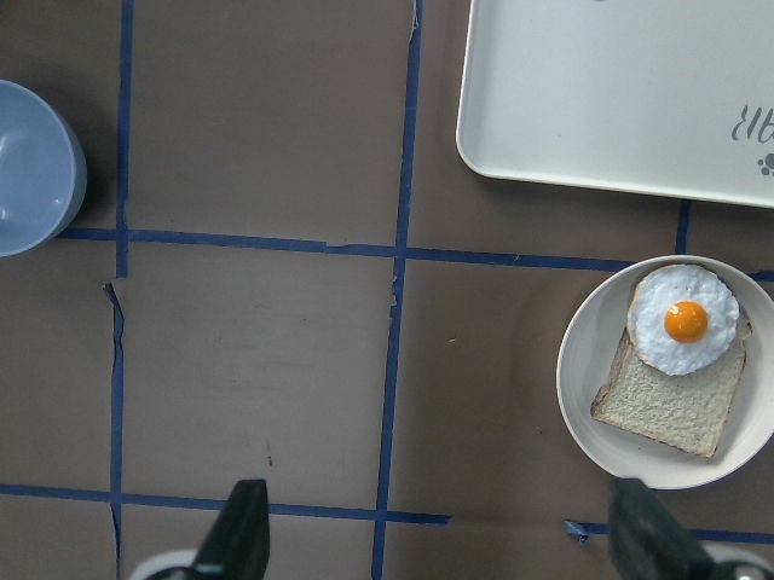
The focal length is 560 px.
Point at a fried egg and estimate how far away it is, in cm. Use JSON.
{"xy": [683, 311], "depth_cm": 45.0}
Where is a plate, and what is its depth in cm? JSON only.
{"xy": [624, 453], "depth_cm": 48.6}
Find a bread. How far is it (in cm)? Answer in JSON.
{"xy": [679, 411], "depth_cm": 47.3}
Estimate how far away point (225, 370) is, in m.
0.49
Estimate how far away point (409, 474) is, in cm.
50.0
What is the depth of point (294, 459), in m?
0.50
